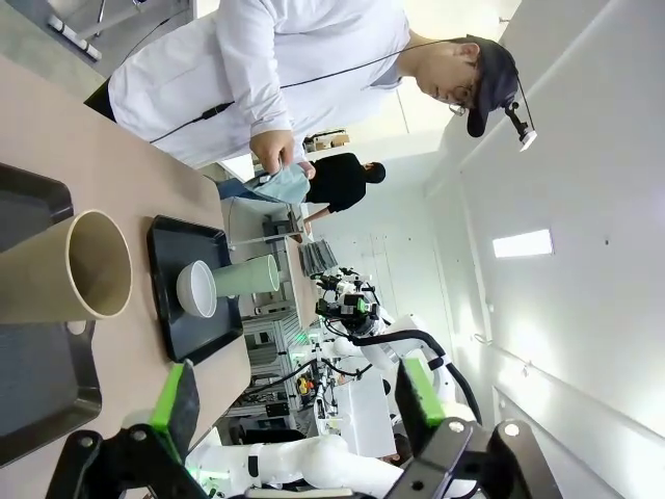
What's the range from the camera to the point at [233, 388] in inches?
34.9 inches.
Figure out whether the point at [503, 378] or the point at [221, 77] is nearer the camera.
The point at [221, 77].
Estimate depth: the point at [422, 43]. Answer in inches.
30.2 inches.
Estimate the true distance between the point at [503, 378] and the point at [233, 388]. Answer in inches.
148.8 inches.
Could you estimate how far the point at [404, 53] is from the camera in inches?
30.9 inches.
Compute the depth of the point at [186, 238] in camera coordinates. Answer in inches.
31.8 inches.
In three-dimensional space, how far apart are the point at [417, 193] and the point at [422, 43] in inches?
195.6 inches.
